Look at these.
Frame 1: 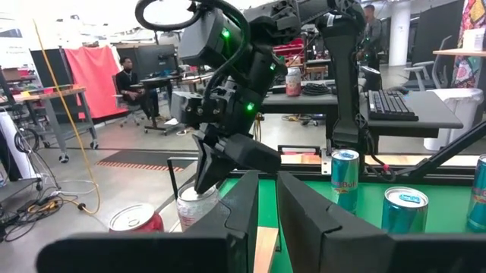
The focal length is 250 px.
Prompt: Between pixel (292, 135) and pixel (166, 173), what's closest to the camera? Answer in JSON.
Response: {"estimate": "pixel (166, 173)"}

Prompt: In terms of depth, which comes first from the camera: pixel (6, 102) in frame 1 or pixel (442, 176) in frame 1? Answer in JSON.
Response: {"estimate": "pixel (442, 176) in frame 1"}

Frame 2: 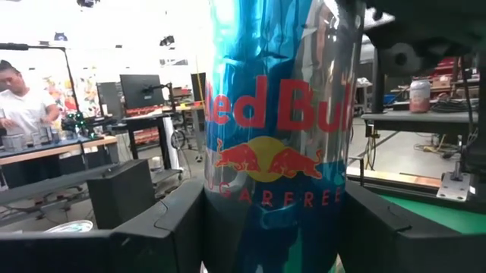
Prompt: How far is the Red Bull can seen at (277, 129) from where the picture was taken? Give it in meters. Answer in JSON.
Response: {"estimate_m": 0.07}

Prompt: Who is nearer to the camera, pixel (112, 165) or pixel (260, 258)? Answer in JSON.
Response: {"estimate": "pixel (260, 258)"}

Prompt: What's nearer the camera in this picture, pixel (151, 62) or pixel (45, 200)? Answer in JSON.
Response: {"estimate": "pixel (45, 200)"}

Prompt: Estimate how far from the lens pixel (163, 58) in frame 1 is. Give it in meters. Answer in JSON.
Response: {"estimate_m": 3.84}

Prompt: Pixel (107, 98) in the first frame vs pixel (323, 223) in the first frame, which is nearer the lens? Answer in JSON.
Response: {"estimate": "pixel (323, 223) in the first frame"}

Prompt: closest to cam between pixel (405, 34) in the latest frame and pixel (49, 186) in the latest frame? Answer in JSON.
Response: {"estimate": "pixel (405, 34) in the latest frame"}

